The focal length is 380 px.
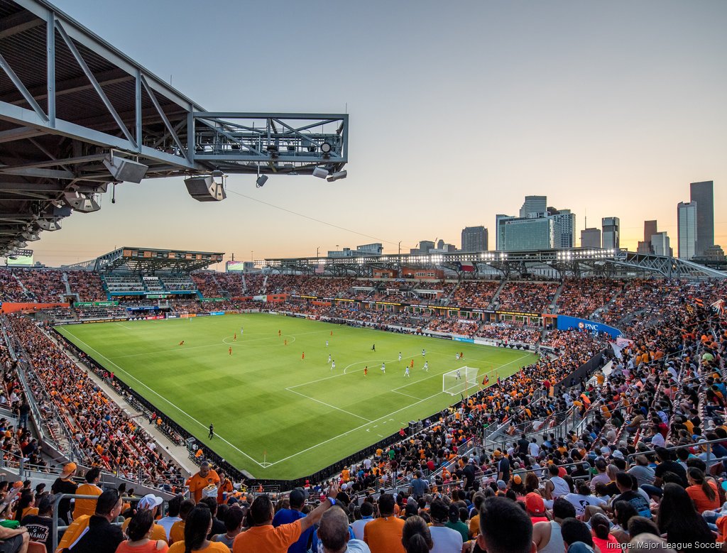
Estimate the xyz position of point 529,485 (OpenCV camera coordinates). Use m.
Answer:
(2.68, 3.37, 6.21)

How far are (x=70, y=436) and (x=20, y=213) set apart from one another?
931 cm

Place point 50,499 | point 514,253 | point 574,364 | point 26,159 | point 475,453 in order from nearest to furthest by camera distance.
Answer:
point 50,499, point 26,159, point 475,453, point 574,364, point 514,253

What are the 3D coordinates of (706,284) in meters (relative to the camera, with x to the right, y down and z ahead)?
(34.60, 0.79, 38.84)

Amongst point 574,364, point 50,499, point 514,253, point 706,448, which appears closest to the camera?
point 50,499

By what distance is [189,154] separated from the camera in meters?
8.91

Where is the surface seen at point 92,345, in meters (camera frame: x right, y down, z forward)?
(-31.41, 7.99, 44.59)

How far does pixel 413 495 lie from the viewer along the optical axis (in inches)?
399

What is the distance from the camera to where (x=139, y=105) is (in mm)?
7488

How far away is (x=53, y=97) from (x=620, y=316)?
164 feet

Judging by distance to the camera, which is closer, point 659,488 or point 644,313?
point 659,488

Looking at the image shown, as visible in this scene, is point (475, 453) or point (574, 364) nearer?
point (475, 453)

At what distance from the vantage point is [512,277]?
206 ft

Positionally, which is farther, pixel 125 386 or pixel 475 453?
pixel 125 386

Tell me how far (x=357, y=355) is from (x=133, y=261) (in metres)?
61.3

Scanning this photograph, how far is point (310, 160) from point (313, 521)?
24.8 ft

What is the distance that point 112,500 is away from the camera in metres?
4.02

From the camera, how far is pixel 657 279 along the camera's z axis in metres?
47.4

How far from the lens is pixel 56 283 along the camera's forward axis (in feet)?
238

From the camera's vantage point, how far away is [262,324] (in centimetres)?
6519

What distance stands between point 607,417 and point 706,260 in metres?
88.2

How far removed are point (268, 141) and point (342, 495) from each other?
298 inches

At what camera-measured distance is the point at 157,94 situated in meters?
8.46
